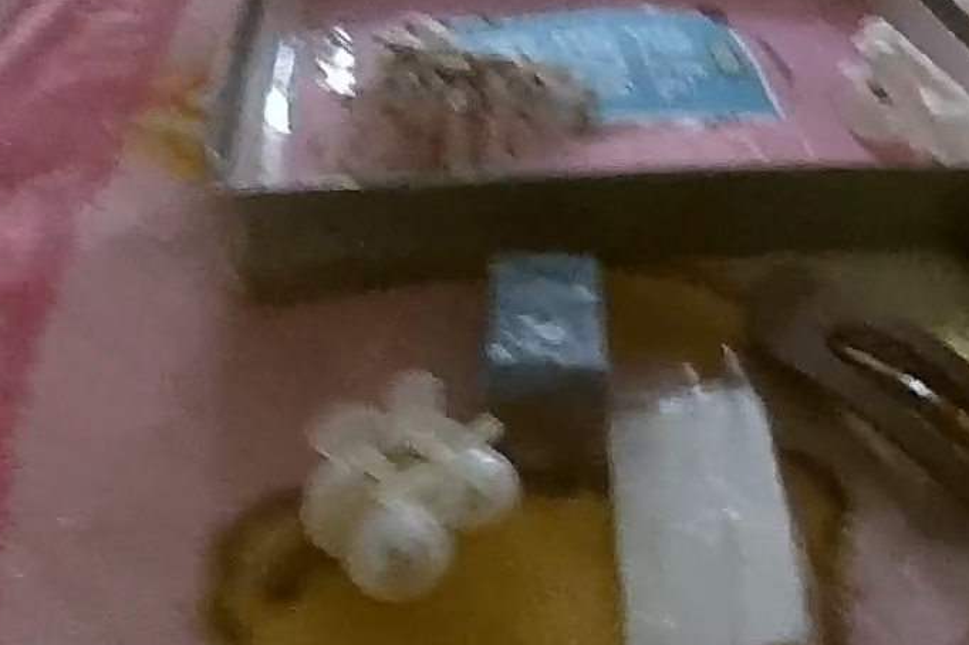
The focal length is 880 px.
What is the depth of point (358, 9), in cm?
34.5
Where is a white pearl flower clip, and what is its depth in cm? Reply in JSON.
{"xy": [401, 483], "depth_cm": 17.9}
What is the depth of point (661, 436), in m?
0.216
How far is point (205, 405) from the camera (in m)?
0.215
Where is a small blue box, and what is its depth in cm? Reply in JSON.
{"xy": [543, 341], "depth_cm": 21.1}
